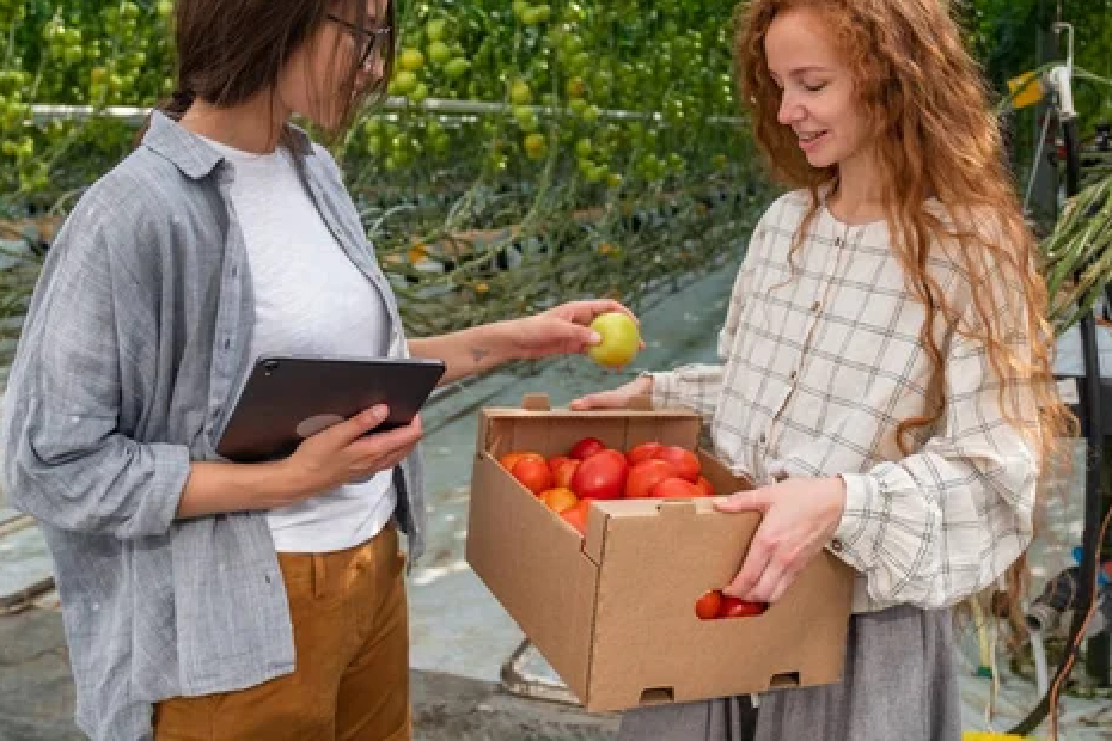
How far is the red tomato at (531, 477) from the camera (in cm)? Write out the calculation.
Edges: (517, 458), (550, 485)
True size ≈ 5.5 cm
Apparent size = √((550 − 517)² + (485 − 458)²) = 43 px
Focal length ≈ 1240 px
Distance from the camera = focal length × true size ÷ apparent size = 1240 × 5.5 ÷ 43 = 158.6 cm
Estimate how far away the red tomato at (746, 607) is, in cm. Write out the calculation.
Edges: (721, 600), (768, 608)
True size ≈ 4.7 cm
Apparent size = √((768 − 721)² + (608 − 600)²) = 48 px
Distance from the camera = focal length × true size ÷ apparent size = 1240 × 4.7 ÷ 48 = 121.4 cm
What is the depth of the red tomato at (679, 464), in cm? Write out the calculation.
Edges: (657, 454), (701, 471)
True size ≈ 5.8 cm
Apparent size = √((701 − 657)² + (471 − 454)²) = 47 px
Distance from the camera = focal length × true size ÷ apparent size = 1240 × 5.8 ÷ 47 = 153.0 cm
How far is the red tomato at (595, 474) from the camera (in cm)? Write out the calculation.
Edges: (573, 473), (627, 473)
True size ≈ 6.7 cm
Apparent size = 627 − 573 = 54 px
Distance from the camera = focal length × true size ÷ apparent size = 1240 × 6.7 ÷ 54 = 153.9 cm
